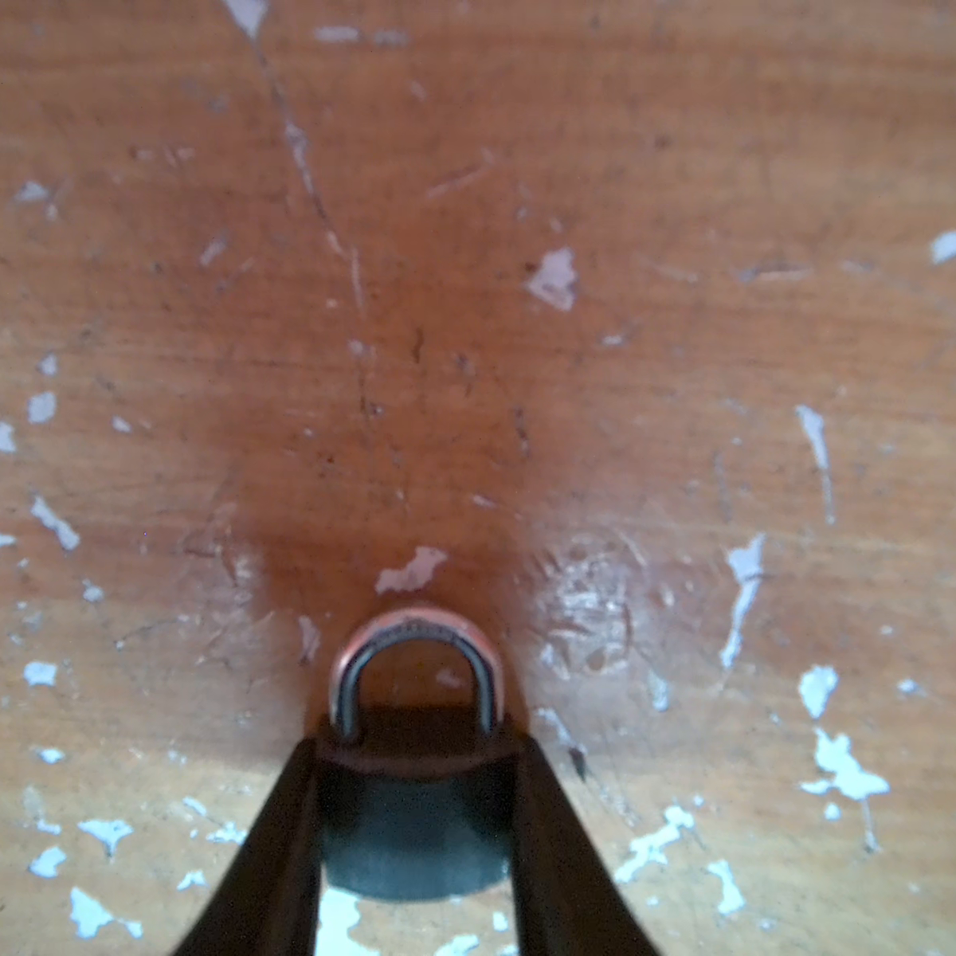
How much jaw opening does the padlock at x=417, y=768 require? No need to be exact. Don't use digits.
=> Three centimetres
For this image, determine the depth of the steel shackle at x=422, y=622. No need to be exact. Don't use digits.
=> Eight centimetres
